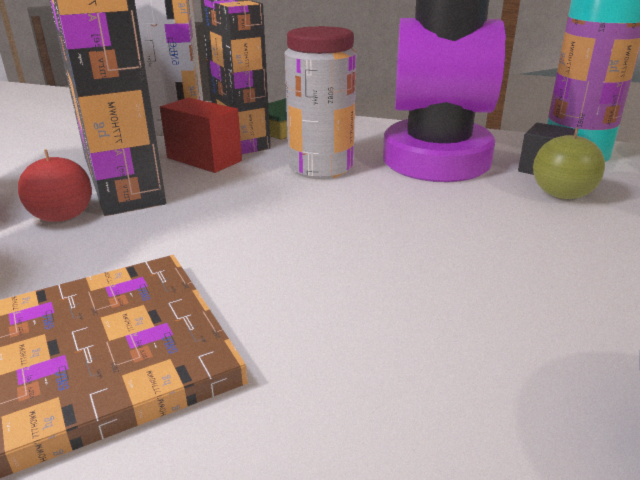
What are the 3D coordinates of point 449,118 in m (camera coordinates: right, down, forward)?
(0.134, -0.126, 0.585)

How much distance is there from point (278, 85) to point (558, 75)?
321.4 cm

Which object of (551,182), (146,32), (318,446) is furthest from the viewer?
(146,32)

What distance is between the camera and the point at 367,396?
33.1 centimetres

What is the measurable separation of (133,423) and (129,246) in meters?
0.21

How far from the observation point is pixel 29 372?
329 millimetres

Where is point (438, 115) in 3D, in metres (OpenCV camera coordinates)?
(0.122, -0.129, 0.585)

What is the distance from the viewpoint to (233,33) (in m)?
0.60

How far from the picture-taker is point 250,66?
62.7cm

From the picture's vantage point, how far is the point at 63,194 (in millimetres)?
495

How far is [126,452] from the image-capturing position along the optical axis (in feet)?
0.98

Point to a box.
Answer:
(201, 134)

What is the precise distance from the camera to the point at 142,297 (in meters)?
0.39

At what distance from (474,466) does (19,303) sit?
0.31 metres

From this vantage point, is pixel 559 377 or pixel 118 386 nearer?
pixel 118 386

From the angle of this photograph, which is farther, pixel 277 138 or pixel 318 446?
pixel 277 138

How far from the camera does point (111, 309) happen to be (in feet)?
1.25

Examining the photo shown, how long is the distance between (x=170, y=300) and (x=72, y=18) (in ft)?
0.80
